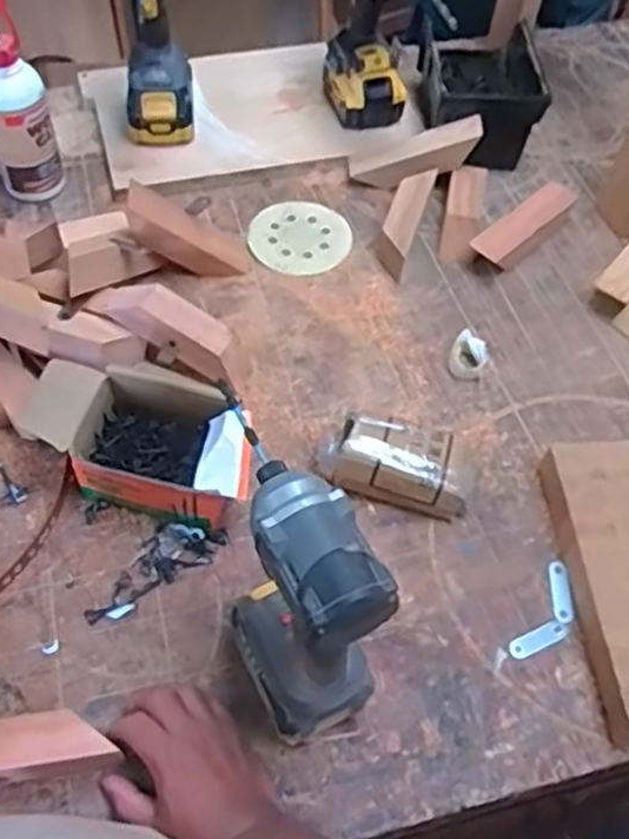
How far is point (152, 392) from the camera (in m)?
0.69
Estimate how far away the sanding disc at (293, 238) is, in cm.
93.7
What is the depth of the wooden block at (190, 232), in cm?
87.6
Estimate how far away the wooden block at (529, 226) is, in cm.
94.1
